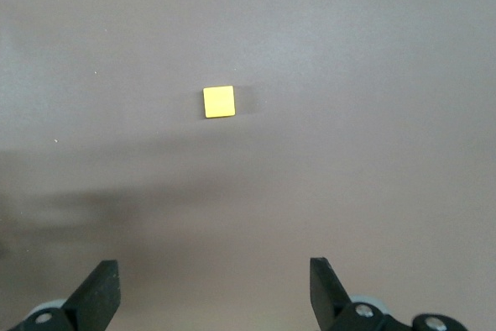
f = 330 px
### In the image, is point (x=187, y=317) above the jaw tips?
No.

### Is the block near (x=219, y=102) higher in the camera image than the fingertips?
Yes.

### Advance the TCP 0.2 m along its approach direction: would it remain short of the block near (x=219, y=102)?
Yes.

